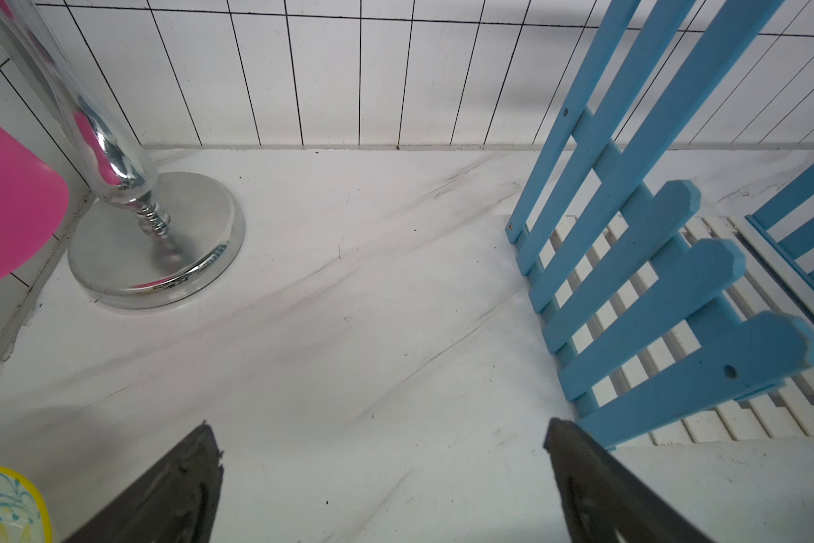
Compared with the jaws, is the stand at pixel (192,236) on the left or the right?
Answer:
Left, judging by the image.
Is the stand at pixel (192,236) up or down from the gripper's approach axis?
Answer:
Shift down.
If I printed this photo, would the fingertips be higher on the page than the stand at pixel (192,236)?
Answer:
No.
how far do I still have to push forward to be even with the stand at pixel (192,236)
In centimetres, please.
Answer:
Looks like 21.7 cm.
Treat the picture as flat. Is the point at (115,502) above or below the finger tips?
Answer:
The point at (115,502) appears below the finger tips in the picture.
